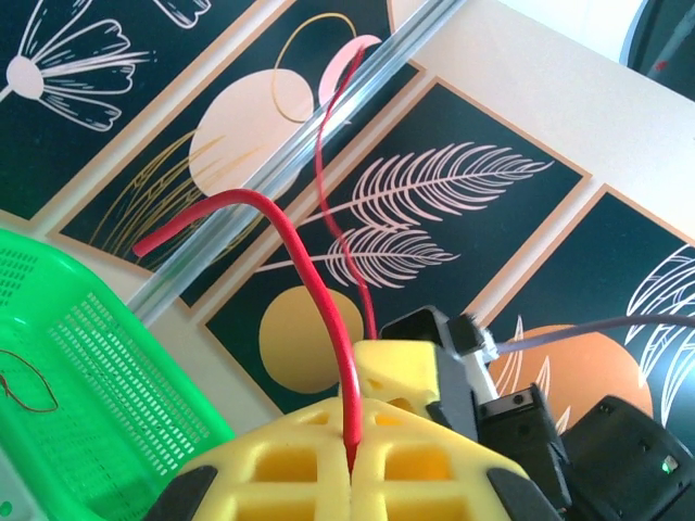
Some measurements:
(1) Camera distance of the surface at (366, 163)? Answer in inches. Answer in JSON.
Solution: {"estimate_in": 30.5}
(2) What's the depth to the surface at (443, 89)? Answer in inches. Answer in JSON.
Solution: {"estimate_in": 30.8}
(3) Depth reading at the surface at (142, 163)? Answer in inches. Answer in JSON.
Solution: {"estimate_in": 22.8}
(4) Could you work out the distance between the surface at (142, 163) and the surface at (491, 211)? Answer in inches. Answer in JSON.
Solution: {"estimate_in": 21.0}
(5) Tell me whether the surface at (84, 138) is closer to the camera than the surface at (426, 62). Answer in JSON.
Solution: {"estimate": true}
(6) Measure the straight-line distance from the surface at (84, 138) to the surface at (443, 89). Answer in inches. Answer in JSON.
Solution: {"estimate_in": 23.2}
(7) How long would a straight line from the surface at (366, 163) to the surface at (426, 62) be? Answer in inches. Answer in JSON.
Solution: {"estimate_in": 9.1}
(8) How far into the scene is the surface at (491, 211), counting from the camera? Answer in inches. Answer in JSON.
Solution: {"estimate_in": 27.9}
